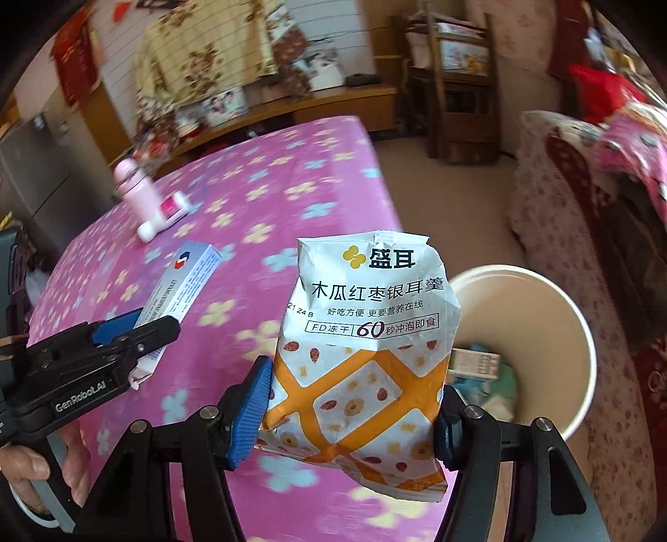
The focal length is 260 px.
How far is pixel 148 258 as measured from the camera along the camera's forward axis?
37.0 centimetres

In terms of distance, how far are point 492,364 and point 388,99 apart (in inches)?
52.10

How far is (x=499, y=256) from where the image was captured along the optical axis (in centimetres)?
76.2

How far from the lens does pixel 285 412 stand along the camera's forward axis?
0.301 feet

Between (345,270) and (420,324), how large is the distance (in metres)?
0.038

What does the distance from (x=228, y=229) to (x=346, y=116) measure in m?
0.498

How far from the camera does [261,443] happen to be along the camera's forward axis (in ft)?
0.309

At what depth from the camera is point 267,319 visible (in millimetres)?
242

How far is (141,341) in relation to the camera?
0.405ft

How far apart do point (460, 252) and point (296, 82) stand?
1247 mm

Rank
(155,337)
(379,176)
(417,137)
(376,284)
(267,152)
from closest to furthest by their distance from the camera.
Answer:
(376,284) < (155,337) < (379,176) < (267,152) < (417,137)

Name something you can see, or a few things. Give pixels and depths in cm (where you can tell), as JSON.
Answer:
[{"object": "snack packet", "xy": [367, 325], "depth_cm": 9.7}, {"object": "floral sofa", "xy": [584, 259]}]

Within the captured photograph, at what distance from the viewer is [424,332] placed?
0.088 metres

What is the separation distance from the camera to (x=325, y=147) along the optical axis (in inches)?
18.28

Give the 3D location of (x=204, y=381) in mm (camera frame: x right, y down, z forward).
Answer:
(-126, 81, 214)

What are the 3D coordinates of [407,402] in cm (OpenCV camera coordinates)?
(2.4, 3.6, 8.1)

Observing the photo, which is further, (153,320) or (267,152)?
(267,152)

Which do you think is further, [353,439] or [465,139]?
[465,139]
